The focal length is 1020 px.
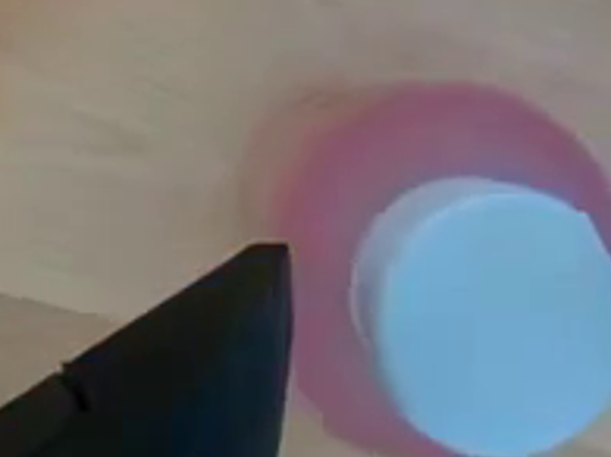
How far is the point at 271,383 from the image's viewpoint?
0.100 metres

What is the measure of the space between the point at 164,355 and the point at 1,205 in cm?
19.0

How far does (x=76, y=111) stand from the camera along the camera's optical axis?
0.258 metres

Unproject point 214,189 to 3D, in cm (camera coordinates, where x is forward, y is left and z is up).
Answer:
(26.2, 2.2, 1.1)

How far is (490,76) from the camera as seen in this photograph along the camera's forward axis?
0.863ft

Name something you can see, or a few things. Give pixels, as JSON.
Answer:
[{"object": "pink squeeze bottle", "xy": [471, 314]}]

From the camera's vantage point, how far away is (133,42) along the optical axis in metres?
0.257

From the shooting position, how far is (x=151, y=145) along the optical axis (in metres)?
0.260

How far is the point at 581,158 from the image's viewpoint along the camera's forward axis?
26.7 cm

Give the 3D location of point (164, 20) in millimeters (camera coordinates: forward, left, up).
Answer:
(257, 35, 53)

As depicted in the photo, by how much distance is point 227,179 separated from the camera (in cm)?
26.2

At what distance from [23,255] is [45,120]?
0.033 meters

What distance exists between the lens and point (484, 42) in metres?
0.262
